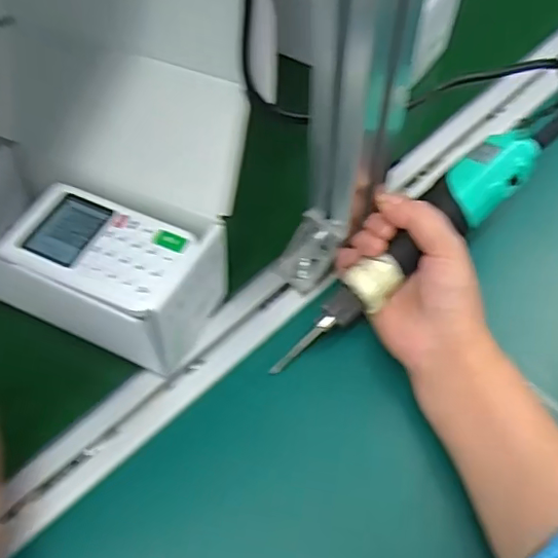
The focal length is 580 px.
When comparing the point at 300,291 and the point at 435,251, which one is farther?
the point at 300,291

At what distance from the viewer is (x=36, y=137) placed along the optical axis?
43.2 cm

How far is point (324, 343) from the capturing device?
407mm

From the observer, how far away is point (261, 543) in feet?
1.245

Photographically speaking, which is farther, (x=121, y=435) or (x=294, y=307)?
(x=294, y=307)

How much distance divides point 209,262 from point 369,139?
0.416ft

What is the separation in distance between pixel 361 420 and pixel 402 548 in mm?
88

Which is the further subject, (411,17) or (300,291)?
(300,291)

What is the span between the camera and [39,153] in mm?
438

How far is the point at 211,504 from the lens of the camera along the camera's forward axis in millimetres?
385

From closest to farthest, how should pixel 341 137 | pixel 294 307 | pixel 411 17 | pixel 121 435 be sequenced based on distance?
pixel 411 17
pixel 341 137
pixel 121 435
pixel 294 307

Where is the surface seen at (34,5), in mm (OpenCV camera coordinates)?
(-152, -167, 377)

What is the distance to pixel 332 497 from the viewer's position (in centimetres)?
38.9

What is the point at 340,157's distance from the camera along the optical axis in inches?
14.50

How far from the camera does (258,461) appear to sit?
39.6cm

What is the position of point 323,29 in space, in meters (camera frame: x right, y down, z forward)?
(0.022, -0.125, 0.315)

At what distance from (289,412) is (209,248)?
128 mm

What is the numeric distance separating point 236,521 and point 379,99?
28.3 centimetres

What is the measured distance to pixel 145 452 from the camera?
0.380m

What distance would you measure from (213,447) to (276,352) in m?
0.080

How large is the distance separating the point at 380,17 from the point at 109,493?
31.6 cm

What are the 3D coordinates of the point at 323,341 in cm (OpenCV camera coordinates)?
(3.1, 4.5, 40.7)

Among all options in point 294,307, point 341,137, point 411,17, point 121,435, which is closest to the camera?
point 411,17
